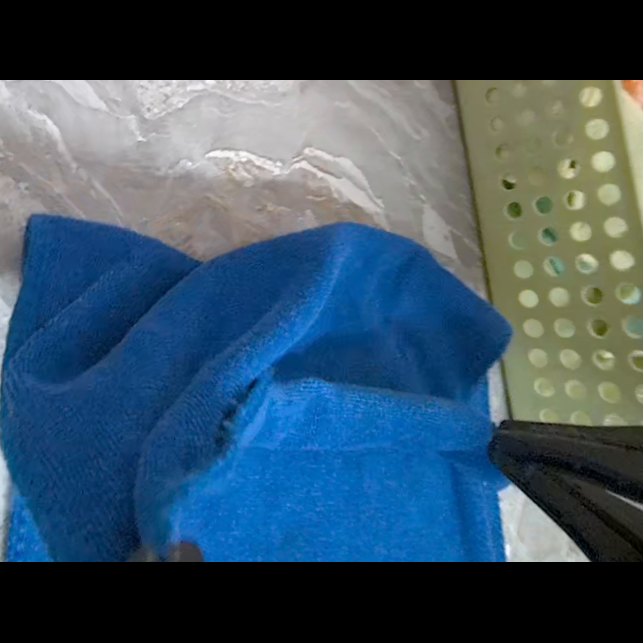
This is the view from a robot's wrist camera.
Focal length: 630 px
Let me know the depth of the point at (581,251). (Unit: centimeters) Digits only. 35.1
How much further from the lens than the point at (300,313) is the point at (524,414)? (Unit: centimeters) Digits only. 16.7
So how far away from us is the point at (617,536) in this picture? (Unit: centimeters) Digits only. 27.5
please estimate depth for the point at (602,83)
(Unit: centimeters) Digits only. 32.6
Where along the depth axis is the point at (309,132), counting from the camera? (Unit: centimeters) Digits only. 29.2
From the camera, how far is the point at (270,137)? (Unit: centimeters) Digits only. 27.3
